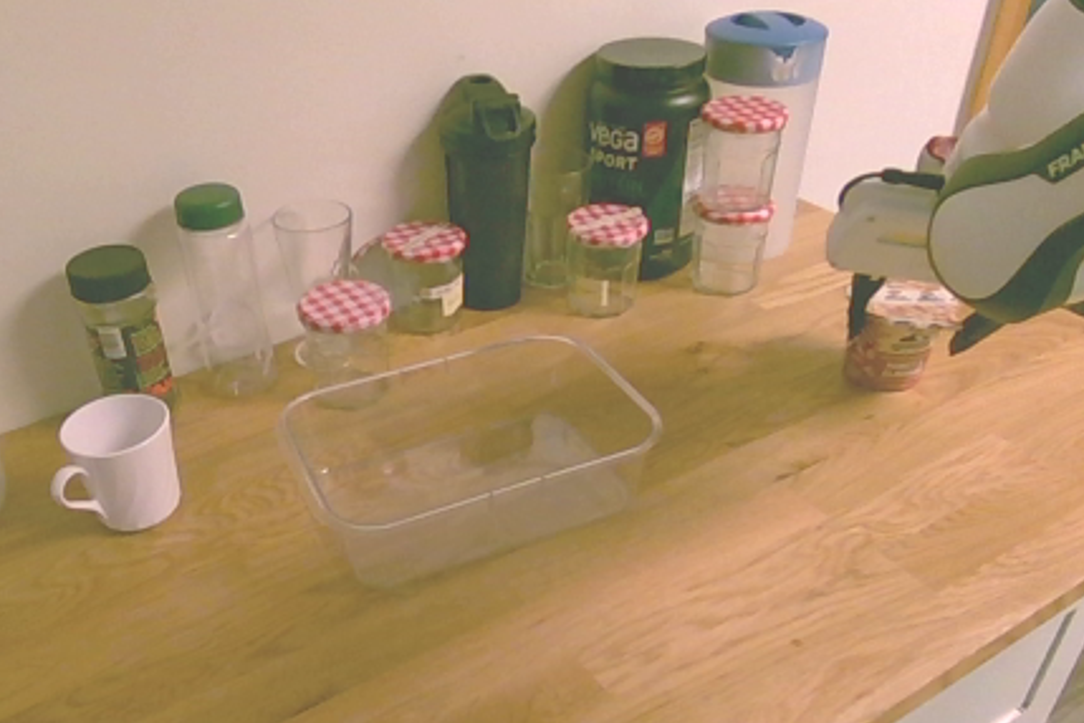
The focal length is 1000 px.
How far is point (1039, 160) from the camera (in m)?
0.517
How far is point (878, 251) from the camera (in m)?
0.759
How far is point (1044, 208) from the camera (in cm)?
52.1
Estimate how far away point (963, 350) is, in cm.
85.0
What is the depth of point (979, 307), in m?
0.583
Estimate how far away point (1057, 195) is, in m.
0.513
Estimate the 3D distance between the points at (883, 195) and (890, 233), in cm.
3.4
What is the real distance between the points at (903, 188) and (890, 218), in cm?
2.2
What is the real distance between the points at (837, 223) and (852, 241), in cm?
1.9
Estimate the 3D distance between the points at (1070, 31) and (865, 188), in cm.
17.0
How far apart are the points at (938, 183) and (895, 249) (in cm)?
6.0
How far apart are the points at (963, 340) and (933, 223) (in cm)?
29.8
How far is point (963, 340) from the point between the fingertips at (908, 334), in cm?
4.3
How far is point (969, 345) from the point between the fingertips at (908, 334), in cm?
4.8
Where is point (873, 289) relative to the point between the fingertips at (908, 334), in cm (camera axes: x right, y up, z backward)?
-5.7, 3.0, 5.9
